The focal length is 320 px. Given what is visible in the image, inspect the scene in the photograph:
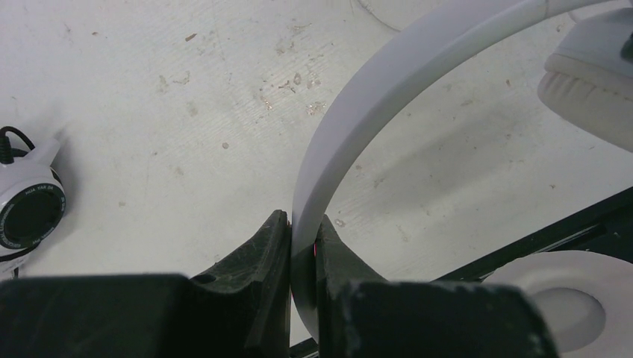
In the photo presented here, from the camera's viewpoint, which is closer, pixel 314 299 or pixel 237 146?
pixel 314 299

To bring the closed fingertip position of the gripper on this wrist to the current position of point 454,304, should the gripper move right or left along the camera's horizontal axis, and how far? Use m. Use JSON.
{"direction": "right", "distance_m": 0.019}

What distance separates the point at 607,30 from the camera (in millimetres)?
85

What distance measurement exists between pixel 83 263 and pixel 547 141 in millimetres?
522

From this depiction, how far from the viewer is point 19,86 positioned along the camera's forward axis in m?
0.33

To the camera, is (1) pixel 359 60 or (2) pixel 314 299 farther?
(1) pixel 359 60

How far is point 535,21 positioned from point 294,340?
15.25 inches

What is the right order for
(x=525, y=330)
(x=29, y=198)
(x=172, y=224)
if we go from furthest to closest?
(x=172, y=224)
(x=29, y=198)
(x=525, y=330)

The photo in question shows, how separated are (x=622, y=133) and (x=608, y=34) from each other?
2.8 centimetres

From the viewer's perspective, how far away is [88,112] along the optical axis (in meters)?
0.34

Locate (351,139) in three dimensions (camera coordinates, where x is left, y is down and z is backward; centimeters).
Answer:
(-1.0, -1.2, -9.0)

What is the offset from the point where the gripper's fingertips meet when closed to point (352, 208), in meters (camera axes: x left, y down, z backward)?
(-0.045, 0.010, -0.193)

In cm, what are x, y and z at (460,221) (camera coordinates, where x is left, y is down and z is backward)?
(-15.3, 4.1, -33.9)

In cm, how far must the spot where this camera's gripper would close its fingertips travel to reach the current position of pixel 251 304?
8.9

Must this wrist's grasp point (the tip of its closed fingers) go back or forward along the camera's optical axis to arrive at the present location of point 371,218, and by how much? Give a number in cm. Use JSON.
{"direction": "forward", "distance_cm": 19.4}

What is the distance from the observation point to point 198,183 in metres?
0.35

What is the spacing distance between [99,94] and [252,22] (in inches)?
6.92

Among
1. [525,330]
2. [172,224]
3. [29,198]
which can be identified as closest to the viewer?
[525,330]

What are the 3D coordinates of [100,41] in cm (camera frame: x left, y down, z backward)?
(21.4, -14.2, -31.9)

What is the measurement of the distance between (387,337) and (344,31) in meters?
0.32

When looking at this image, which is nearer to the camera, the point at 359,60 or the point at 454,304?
the point at 454,304

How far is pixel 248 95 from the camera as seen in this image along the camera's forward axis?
0.32 metres

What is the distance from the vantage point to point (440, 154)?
0.33 m

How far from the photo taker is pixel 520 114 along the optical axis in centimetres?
31.3

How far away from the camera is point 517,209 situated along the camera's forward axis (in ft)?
1.09

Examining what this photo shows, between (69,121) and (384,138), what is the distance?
33.2 cm

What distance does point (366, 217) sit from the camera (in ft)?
1.13
